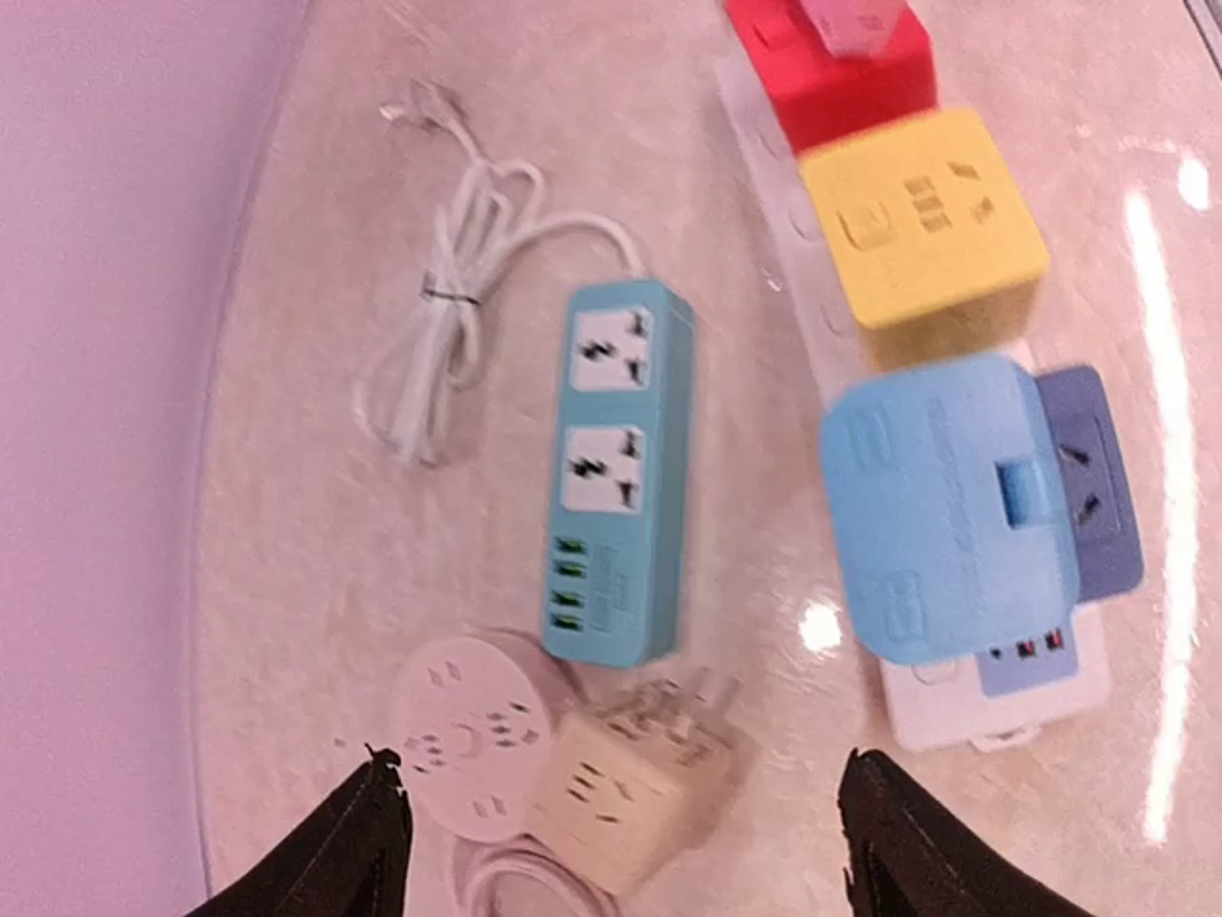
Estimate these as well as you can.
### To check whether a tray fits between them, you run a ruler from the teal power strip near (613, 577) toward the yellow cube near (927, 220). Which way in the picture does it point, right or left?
Right

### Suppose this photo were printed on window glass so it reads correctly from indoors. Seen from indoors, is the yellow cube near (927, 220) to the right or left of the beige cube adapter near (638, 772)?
Right

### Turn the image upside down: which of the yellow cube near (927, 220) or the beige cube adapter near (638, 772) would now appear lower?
The yellow cube

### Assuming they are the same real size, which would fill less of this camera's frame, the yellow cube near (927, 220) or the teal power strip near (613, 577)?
The teal power strip

